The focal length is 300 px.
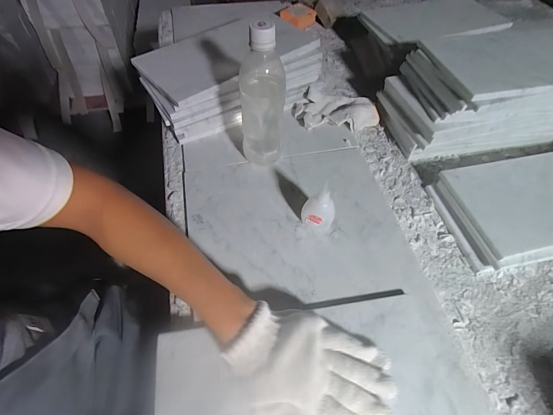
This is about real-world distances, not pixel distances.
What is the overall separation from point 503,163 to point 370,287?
1.066ft

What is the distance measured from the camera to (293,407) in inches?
10.95

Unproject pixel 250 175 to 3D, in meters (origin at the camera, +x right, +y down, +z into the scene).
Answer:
(-0.041, -0.052, 0.479)

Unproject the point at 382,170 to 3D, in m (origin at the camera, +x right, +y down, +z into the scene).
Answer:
(0.184, -0.065, 0.515)

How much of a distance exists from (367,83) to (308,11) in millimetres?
285

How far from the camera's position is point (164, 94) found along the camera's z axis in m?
0.47

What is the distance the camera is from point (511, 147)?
0.56 m

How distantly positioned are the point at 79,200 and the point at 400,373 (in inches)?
14.65

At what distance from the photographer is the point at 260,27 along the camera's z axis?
1.109 ft

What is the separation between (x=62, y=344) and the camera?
321mm

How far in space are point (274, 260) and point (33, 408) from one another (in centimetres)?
28.3

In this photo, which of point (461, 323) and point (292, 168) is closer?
point (461, 323)

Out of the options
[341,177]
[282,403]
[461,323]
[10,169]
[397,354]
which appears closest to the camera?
[10,169]

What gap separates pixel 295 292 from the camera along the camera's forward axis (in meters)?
0.38

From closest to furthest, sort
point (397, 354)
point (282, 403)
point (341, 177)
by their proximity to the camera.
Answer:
point (282, 403)
point (397, 354)
point (341, 177)

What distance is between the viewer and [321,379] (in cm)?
28.8

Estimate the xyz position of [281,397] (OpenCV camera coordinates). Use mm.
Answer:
(5, 178, 277)

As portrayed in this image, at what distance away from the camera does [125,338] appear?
38.9 cm

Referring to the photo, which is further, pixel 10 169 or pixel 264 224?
pixel 264 224

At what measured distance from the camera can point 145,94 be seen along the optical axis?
1.56m

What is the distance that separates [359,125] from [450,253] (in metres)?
0.27

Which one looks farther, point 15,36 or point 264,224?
point 15,36

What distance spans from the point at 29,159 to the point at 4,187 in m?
0.03
